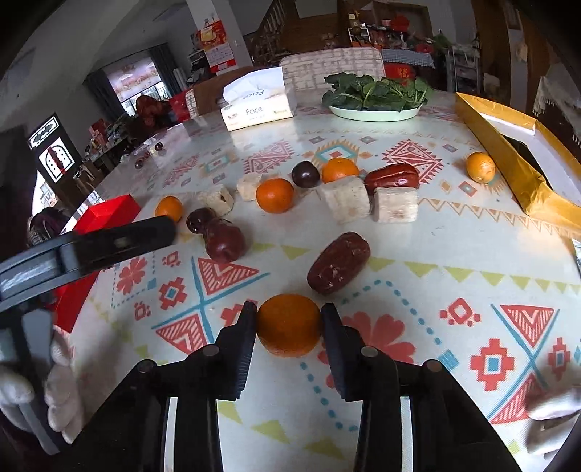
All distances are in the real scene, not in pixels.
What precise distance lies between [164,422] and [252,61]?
128.65 inches

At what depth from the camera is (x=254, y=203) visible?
0.222 m

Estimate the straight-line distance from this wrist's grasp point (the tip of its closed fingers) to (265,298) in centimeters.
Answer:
2.6

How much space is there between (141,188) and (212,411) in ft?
1.526

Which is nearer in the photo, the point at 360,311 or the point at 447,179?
the point at 360,311

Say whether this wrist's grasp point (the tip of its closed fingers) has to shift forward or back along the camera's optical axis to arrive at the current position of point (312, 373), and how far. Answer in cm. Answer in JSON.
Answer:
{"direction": "back", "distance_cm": 1.8}

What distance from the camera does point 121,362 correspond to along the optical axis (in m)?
0.142

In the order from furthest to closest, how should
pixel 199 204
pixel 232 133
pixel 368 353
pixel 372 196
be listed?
pixel 232 133 > pixel 199 204 > pixel 372 196 > pixel 368 353

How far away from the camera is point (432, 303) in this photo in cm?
11.5

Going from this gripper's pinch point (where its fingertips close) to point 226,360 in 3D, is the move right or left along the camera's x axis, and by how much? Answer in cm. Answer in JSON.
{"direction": "left", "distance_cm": 2.4}

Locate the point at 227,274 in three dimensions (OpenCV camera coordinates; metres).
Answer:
(-0.047, 0.019, 0.173)

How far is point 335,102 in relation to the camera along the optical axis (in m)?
0.303

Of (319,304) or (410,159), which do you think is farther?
(410,159)

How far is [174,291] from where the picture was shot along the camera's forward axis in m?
0.177

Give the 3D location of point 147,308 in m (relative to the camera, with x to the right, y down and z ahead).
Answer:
(-0.129, 0.054, 0.172)

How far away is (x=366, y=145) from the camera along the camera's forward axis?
24.6 centimetres

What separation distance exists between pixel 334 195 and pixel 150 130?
12.981 feet

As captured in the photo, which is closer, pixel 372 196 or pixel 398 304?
pixel 398 304

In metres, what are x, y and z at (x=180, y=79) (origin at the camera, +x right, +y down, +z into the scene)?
(-2.896, -4.645, 4.201)

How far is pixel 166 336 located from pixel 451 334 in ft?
0.656

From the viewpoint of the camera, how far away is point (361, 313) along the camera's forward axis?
0.414 feet

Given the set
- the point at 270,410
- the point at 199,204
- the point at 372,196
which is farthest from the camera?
the point at 199,204

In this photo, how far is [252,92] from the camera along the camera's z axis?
0.362 metres

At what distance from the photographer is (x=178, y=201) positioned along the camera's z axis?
0.229 metres

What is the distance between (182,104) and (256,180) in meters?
2.963

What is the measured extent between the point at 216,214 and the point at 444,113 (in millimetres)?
433

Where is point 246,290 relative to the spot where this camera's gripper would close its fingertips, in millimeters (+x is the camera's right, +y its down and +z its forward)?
(-31, -7, 30)
